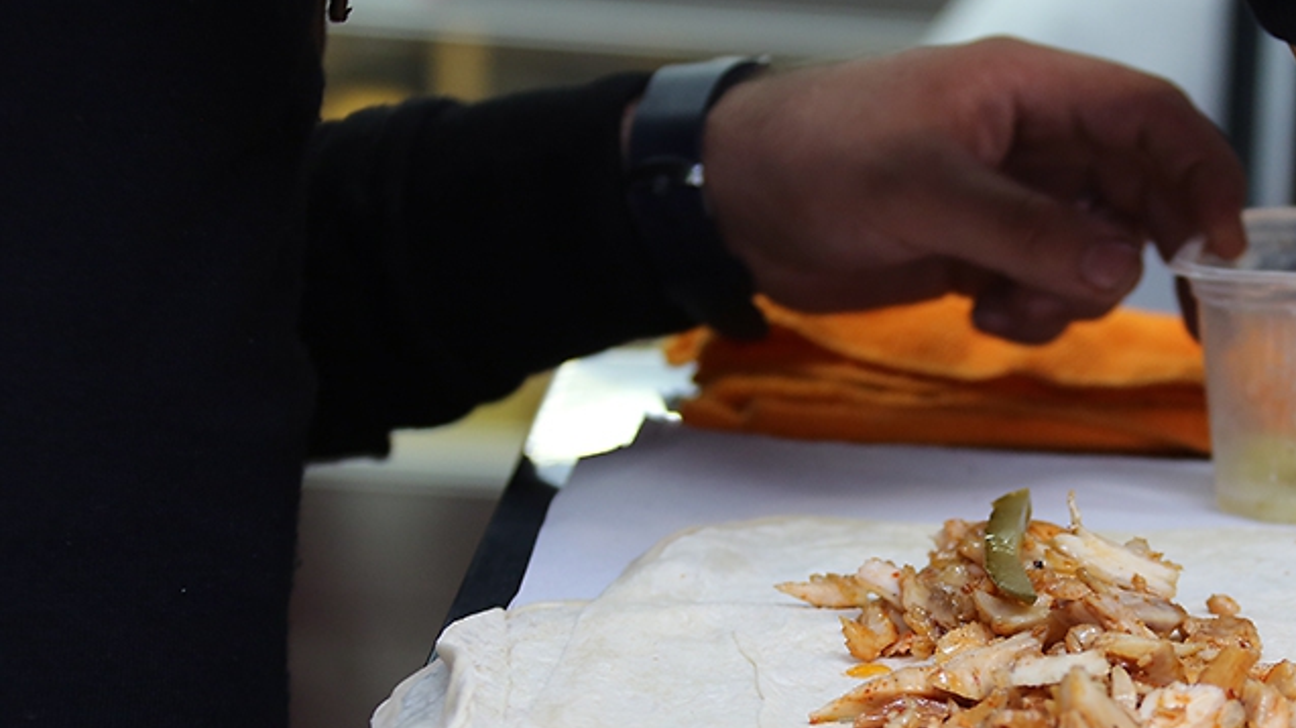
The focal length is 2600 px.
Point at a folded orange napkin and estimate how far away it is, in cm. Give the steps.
Pixel: (955, 383)
Opposite edges: (670, 354), (1203, 391)
Apparent size = √((1203 − 670)² + (391 − 354)²) = 534 px
Actual size ≈ 18.5 cm
Distance = focal length × actual size ÷ apparent size = 2600 × 18.5 ÷ 534 = 90.1 cm
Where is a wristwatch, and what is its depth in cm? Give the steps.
Pixel: (686, 196)
Opposite edges: (670, 66), (707, 324)
Apparent size = √((707 − 670)² + (324 − 66)²) = 261 px
Actual size ≈ 8.7 cm
Distance = focal length × actual size ÷ apparent size = 2600 × 8.7 ÷ 261 = 86.7 cm
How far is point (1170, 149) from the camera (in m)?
0.857
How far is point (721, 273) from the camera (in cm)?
86.9
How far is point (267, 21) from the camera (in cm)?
67.3
